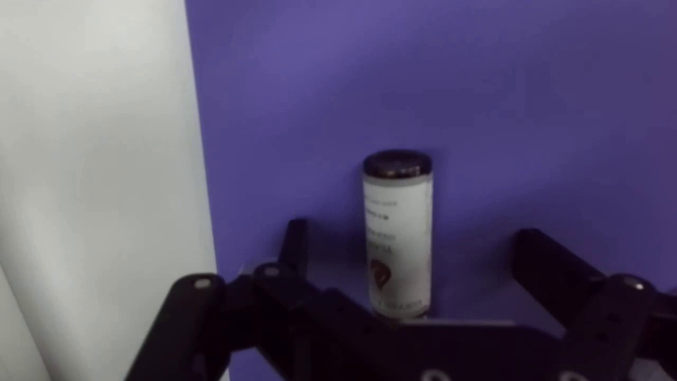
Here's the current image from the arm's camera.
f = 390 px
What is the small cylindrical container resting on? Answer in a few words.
A purple surface
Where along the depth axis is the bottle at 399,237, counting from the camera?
Around 133 mm
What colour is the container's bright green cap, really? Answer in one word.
Black
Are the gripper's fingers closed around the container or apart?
The gripper's fingers are apart, with the container between them.
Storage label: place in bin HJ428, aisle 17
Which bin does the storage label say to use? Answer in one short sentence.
The label says to use bin HJ428.
